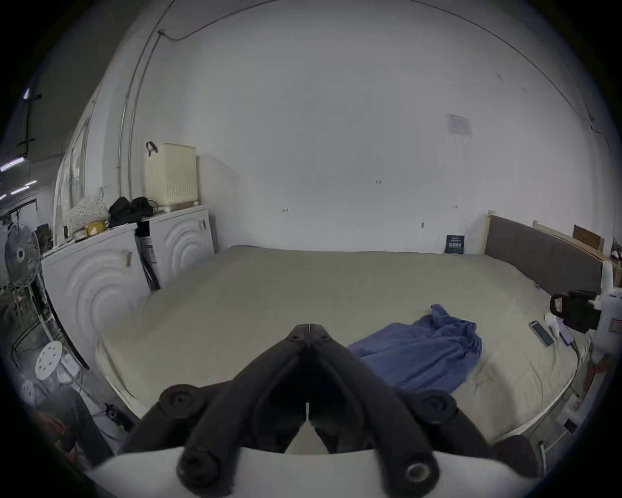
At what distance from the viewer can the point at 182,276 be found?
84.4 centimetres

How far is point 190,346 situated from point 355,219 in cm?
114.1

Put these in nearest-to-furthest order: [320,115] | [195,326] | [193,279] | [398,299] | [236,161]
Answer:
[195,326]
[398,299]
[193,279]
[320,115]
[236,161]

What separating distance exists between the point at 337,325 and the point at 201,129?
1.728m

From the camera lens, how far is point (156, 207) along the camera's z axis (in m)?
0.962

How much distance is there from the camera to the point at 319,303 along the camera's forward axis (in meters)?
0.634

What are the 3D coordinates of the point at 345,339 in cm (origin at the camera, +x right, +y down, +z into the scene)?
(9.3, 24.6, 46.2)

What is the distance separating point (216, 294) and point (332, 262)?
62.6 centimetres

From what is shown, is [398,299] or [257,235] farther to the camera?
[257,235]

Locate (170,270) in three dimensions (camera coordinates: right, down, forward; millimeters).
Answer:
(-834, 122, 877)

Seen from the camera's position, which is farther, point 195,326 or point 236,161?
point 236,161

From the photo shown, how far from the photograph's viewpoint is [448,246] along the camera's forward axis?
1149mm

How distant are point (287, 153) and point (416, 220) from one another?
1004 millimetres

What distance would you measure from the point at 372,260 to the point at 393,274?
210 mm

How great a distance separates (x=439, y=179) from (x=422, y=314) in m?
1.012

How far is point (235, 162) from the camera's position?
3.990 feet

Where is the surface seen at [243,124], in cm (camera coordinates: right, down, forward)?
(-51.4, -94.3, 111.2)

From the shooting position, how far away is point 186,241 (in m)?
1.021

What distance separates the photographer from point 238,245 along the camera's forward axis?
1.377 meters

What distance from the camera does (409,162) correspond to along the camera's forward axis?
1.033 m

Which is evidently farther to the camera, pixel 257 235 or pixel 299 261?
pixel 257 235

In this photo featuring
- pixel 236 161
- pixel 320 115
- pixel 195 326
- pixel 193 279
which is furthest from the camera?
pixel 236 161

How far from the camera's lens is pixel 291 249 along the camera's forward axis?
1.351 meters
